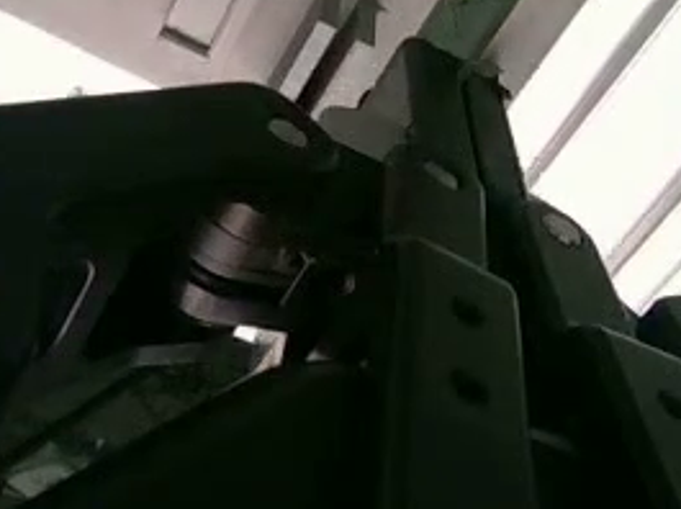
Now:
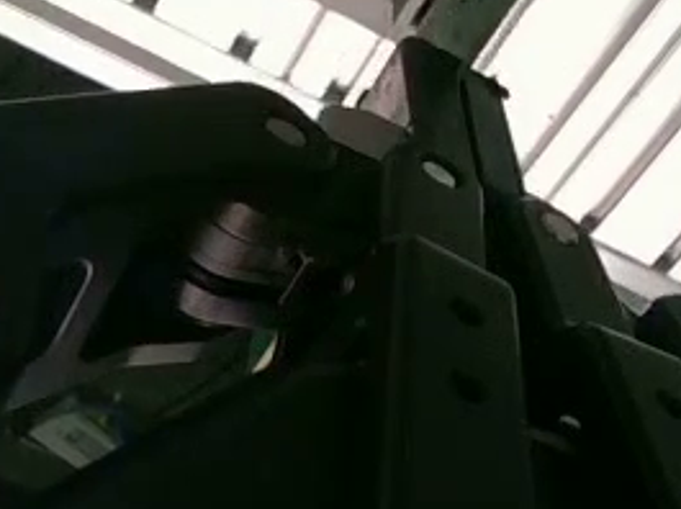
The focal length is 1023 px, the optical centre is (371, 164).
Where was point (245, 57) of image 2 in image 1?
hidden
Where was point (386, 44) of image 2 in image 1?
hidden
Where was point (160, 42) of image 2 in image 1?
hidden
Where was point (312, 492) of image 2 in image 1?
on the gripper
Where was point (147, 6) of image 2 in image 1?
hidden
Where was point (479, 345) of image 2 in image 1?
on the gripper
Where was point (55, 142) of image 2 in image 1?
on the gripper
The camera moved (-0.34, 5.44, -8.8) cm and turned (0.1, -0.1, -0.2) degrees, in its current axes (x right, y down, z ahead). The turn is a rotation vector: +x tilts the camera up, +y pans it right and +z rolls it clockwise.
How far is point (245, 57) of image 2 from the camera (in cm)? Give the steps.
Match in image 1: hidden, so can't triangulate
Depth by eye ≈ 39.3 cm
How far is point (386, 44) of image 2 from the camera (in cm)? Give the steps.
Match in image 1: hidden, so can't triangulate
Depth by eye ≈ 38.7 cm
